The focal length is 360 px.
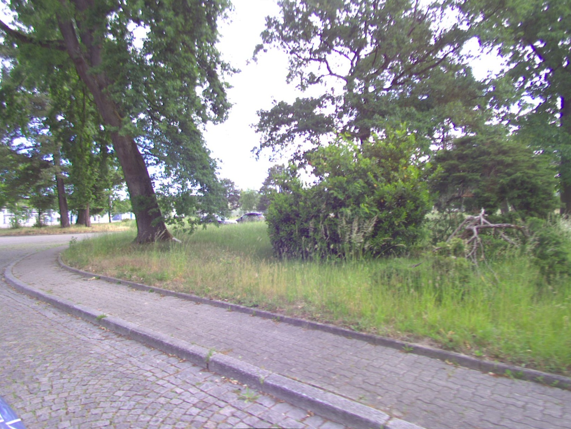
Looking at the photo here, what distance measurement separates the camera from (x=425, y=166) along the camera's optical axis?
10681 mm

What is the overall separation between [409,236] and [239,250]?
6.09 meters

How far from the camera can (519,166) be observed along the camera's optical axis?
369 inches

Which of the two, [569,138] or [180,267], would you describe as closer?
[180,267]

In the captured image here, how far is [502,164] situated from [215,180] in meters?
10.2

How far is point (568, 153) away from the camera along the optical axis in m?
22.9

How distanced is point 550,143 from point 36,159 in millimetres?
41268

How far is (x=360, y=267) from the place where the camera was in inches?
337

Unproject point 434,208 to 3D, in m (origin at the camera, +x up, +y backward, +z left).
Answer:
(0.14, -9.39, -3.82)

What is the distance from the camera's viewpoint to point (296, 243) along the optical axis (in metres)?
10.1

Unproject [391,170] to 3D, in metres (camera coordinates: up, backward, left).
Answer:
(1.18, -9.94, -2.90)

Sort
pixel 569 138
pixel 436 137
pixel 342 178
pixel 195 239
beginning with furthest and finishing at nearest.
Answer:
1. pixel 569 138
2. pixel 195 239
3. pixel 436 137
4. pixel 342 178

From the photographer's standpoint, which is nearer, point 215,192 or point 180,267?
point 180,267

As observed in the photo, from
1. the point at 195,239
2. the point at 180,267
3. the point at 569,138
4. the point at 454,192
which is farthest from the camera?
the point at 569,138

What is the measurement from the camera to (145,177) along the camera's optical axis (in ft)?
46.8

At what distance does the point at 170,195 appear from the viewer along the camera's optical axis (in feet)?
38.5

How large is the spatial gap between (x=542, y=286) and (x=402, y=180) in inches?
159

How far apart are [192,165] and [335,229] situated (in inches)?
255

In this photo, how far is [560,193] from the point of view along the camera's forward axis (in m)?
9.70

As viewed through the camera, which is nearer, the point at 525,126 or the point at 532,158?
the point at 532,158

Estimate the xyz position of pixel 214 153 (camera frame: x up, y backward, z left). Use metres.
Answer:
(2.48, -14.82, 2.99)

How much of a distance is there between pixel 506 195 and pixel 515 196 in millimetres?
194

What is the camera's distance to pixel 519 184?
934cm
